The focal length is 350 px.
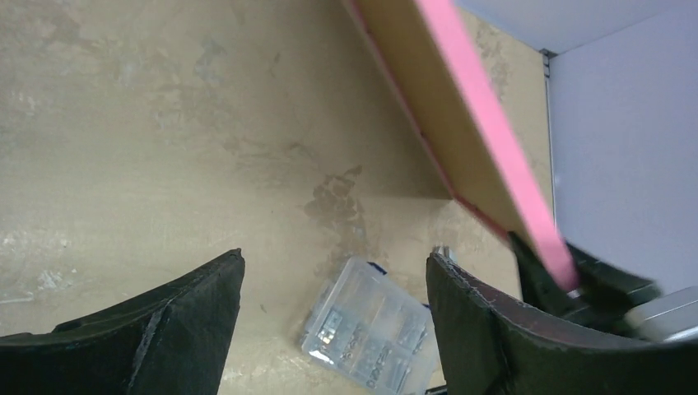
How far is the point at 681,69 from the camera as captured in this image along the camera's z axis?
692mm

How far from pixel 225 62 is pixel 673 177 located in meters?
0.84

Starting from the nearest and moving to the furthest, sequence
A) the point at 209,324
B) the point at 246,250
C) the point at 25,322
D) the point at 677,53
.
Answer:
the point at 209,324
the point at 25,322
the point at 246,250
the point at 677,53

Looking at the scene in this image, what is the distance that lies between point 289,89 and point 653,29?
793 mm

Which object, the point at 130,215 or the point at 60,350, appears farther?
the point at 130,215

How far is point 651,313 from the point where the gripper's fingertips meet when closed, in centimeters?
18.6

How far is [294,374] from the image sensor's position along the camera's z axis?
0.44 metres

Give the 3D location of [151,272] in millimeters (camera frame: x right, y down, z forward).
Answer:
(-213, 75, 367)

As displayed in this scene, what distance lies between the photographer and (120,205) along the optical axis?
35.9 cm

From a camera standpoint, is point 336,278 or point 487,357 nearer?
point 487,357

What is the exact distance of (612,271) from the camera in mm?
265

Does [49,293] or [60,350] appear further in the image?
[49,293]

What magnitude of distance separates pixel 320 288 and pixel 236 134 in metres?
0.22

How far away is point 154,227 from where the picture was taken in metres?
0.37

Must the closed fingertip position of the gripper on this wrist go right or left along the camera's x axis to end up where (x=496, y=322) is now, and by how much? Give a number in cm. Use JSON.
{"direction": "right", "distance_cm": 4.0}

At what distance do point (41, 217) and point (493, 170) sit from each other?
41.0 cm

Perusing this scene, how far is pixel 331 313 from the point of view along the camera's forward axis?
45.7 centimetres

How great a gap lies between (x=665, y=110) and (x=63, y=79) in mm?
985

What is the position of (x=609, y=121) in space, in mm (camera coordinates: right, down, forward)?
(576, -179, 790)

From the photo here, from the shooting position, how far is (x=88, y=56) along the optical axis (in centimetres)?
35.5

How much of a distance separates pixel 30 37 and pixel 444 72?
1.266 ft

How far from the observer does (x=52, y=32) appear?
34.1 centimetres

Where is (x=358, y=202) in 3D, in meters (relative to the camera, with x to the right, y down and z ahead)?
(0.006, 0.002, 0.518)

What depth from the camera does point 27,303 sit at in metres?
0.31

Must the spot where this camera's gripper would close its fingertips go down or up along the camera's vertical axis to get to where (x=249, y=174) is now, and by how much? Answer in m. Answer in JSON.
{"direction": "up", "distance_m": 0.057}

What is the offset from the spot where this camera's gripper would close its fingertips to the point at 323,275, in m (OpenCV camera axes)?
(-0.034, 0.075, 0.325)

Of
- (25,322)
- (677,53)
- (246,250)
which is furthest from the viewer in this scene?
(677,53)
